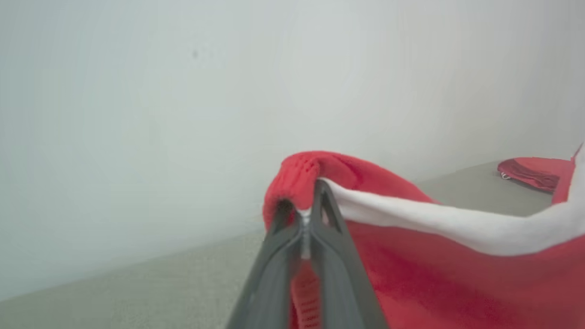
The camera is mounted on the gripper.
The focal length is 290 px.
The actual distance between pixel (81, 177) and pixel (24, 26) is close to 0.228 metres.
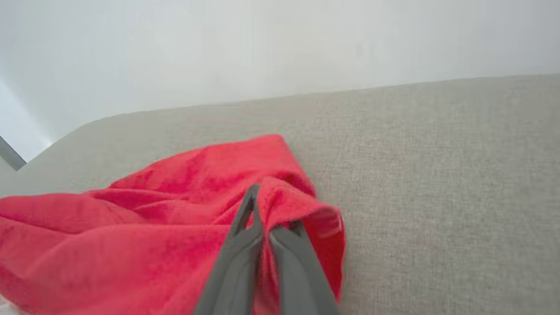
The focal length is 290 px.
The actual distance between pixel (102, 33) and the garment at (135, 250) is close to 0.685 metres.
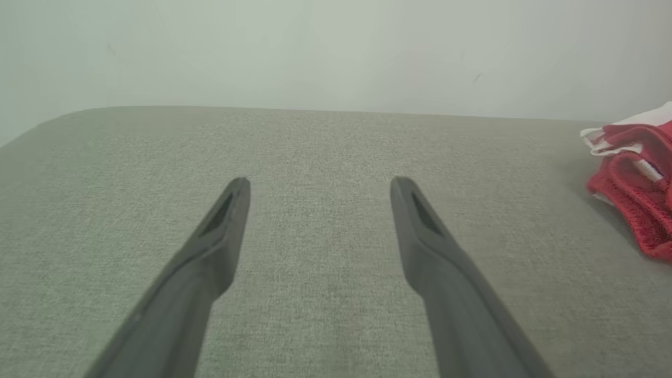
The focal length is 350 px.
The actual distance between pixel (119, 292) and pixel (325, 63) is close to 0.462 metres.
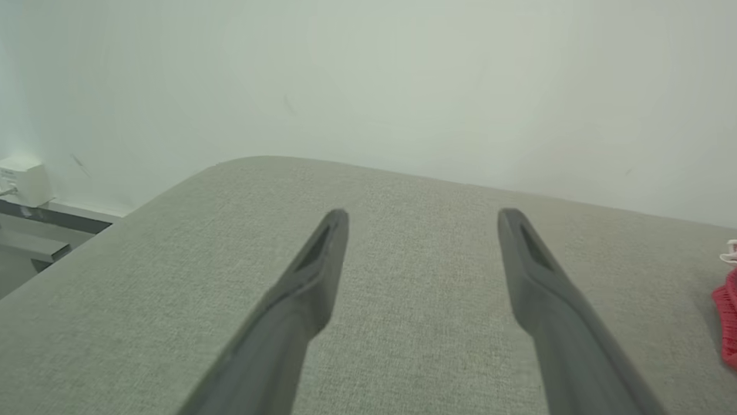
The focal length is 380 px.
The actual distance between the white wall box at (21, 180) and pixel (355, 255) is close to 0.889 metres.
